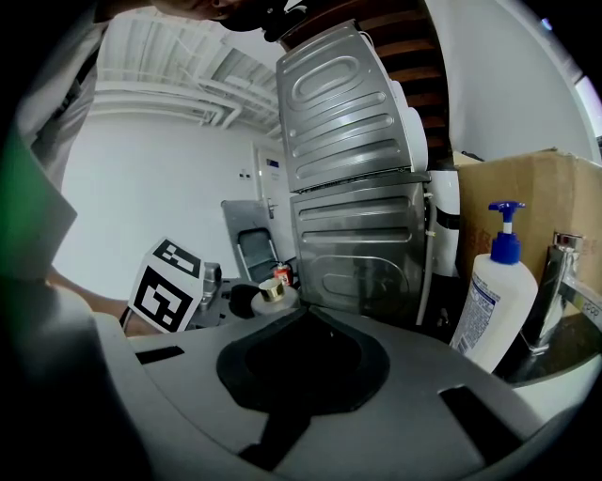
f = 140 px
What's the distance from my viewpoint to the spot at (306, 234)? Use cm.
58.4cm
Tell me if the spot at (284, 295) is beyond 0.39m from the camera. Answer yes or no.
No
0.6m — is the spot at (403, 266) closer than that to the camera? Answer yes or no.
Yes
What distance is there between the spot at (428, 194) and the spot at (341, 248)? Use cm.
34.1cm
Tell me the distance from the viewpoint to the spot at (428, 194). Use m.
0.348m
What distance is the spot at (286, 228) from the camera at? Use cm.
249.9cm
